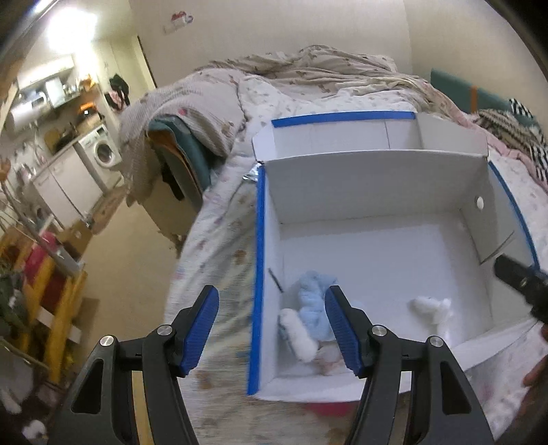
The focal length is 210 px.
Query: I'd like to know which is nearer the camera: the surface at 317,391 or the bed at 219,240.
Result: surface at 317,391
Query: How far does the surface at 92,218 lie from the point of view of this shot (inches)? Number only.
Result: 67.8
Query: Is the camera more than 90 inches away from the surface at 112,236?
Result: No.
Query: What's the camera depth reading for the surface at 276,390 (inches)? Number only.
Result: 5.1
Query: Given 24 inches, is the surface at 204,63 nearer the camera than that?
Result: No.
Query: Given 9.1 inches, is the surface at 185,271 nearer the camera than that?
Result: No.
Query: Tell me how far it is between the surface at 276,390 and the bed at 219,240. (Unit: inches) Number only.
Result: 10.7
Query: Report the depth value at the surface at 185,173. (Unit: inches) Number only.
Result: 19.2
